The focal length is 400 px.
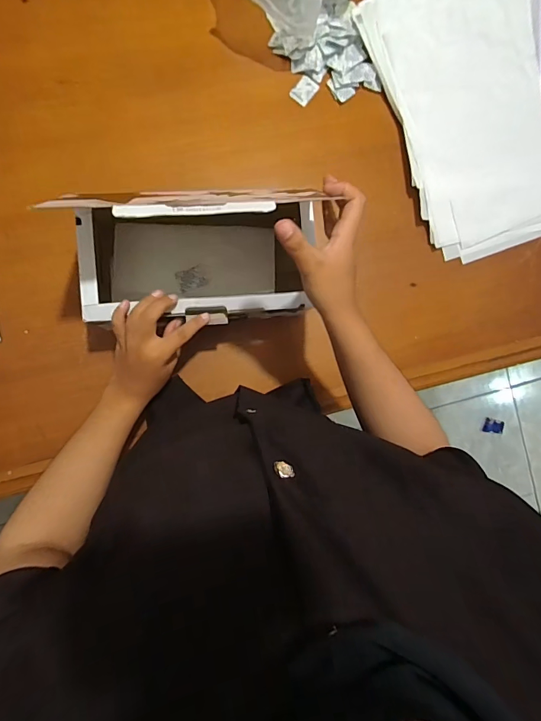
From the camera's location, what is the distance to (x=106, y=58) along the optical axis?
562 mm

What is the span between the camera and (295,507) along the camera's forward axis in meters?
0.242

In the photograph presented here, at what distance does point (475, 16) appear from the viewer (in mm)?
606

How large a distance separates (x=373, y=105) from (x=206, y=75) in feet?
0.828

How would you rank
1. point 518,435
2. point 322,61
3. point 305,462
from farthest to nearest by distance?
1. point 518,435
2. point 322,61
3. point 305,462

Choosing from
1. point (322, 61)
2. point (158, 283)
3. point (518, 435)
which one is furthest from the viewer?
point (518, 435)

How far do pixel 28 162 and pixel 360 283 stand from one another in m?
0.504

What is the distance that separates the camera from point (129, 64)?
567mm

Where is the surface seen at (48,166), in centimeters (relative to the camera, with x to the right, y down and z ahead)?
(-30.7, -27.0, 55.2)

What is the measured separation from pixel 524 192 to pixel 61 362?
2.443 feet

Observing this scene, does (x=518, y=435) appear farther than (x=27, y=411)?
Yes

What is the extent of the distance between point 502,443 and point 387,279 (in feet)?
3.595

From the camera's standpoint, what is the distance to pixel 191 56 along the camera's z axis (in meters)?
0.579

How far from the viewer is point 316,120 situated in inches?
23.66

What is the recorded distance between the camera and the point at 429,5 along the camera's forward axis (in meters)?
0.600

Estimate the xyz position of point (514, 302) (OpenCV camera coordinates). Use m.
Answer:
(0.393, -0.093, 0.642)

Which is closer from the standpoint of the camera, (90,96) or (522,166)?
(90,96)

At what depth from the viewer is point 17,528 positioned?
356 millimetres

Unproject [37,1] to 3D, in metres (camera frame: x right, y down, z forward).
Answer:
(-0.319, -0.491, 0.545)

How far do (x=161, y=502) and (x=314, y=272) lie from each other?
9.08 inches

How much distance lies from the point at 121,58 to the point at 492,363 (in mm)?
713

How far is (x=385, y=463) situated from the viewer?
28.4cm

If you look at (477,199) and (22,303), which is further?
(477,199)
